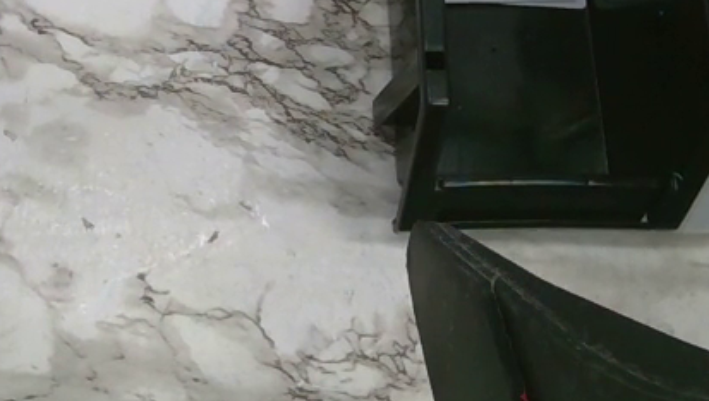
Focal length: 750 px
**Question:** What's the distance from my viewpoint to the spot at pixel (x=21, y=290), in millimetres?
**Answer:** 304 mm

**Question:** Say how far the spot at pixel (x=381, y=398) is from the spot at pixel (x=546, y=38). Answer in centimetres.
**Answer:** 18.6 cm

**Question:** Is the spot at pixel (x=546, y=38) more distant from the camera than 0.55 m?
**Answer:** nope

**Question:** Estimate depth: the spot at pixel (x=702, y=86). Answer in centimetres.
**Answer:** 30.4 cm

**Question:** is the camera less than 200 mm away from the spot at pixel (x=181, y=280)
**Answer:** nope

